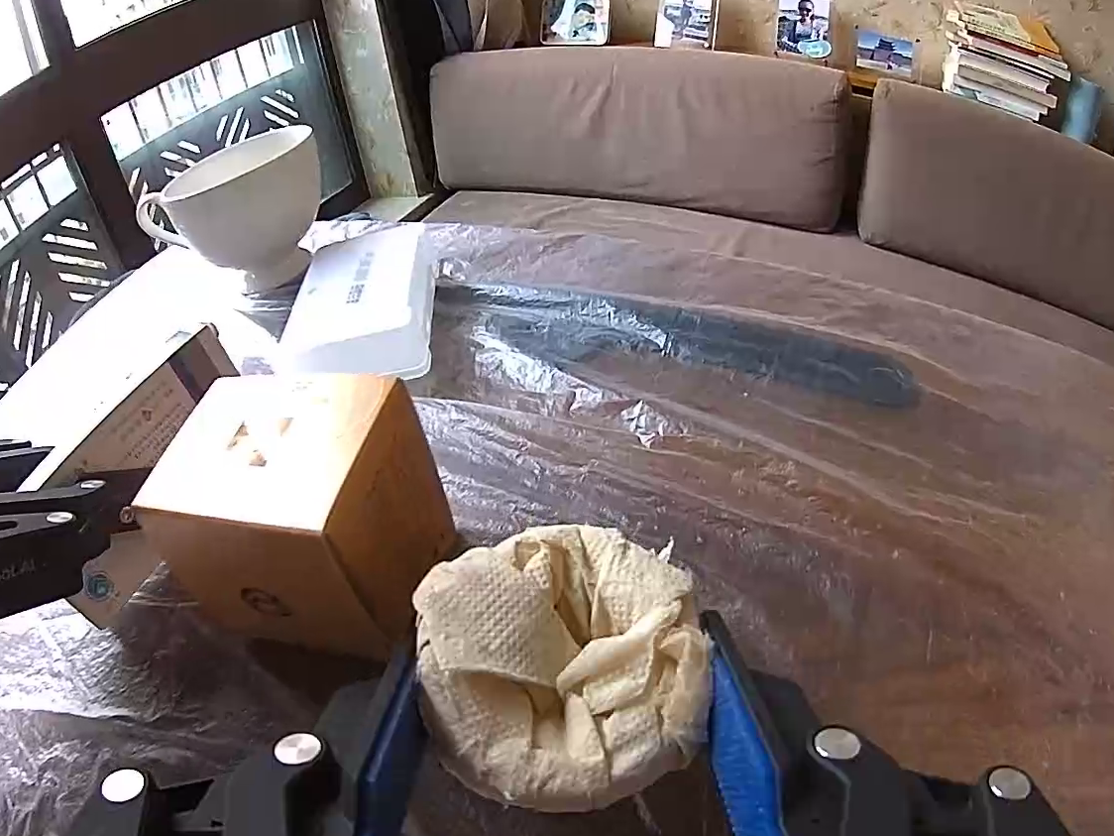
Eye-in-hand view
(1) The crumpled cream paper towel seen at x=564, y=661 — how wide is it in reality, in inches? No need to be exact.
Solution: approximately 2 inches
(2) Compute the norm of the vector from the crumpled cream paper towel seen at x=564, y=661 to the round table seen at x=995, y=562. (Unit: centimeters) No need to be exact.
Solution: approximately 13 centimeters
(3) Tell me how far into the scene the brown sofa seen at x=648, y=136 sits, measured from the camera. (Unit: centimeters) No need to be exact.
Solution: approximately 110 centimeters
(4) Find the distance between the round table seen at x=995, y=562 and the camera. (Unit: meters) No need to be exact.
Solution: approximately 0.15 meters
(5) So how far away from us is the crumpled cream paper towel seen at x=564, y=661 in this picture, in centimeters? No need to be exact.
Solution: approximately 10 centimeters
